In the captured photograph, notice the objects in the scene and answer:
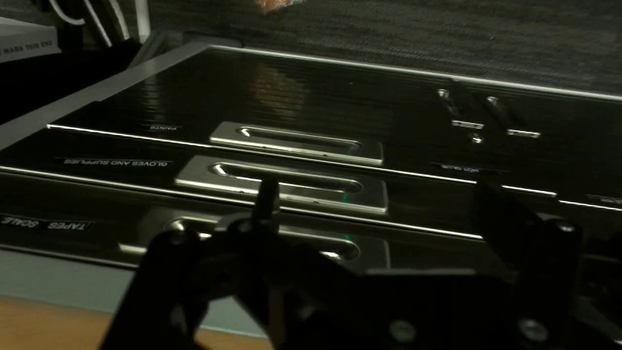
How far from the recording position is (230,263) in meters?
0.11

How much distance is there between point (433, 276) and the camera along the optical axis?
96 millimetres

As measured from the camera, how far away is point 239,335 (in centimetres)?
20.8

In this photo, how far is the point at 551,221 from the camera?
120 millimetres

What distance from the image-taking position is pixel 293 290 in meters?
0.09

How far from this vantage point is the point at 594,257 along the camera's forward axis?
0.372 feet

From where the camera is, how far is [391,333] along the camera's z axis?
6.8 centimetres

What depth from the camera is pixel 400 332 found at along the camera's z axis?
0.225ft
